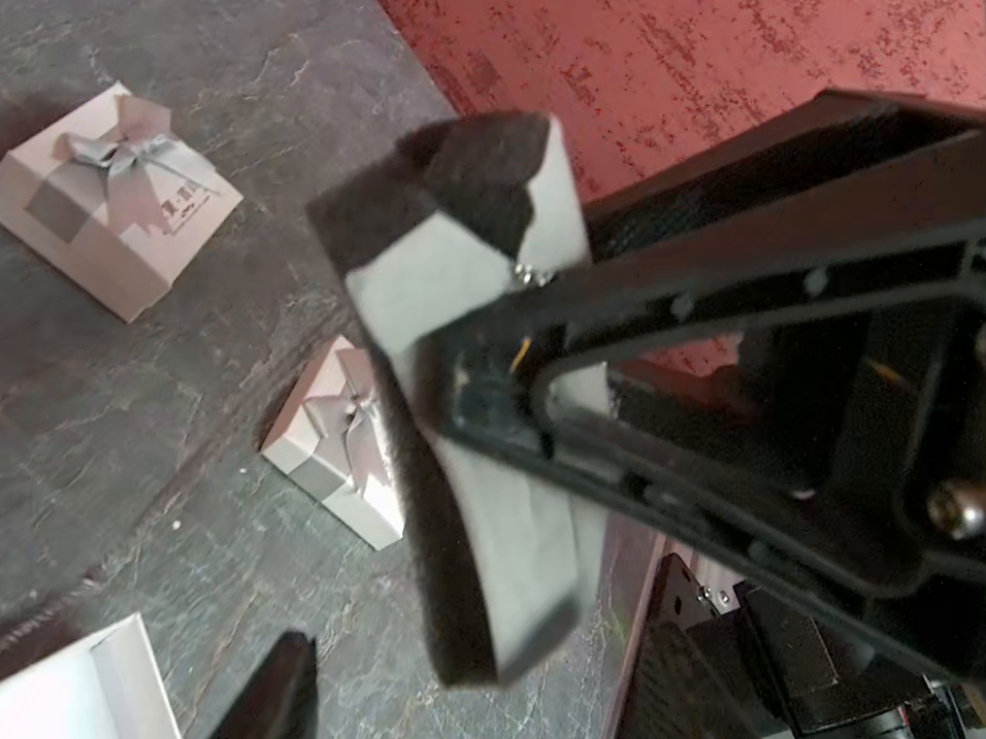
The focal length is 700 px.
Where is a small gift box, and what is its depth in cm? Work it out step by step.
Position in the image: (106, 191)
Opposite edges: (54, 264), (170, 120)
Apparent size = √((170 − 54)² + (264 − 120)²) = 185 px
Actual size ≈ 7.8 cm
Distance from the camera = focal length × actual size / apparent size = 700 × 7.8 / 185 = 29.5 cm
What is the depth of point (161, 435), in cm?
28.9
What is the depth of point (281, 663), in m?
0.085
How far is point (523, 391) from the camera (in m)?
0.090
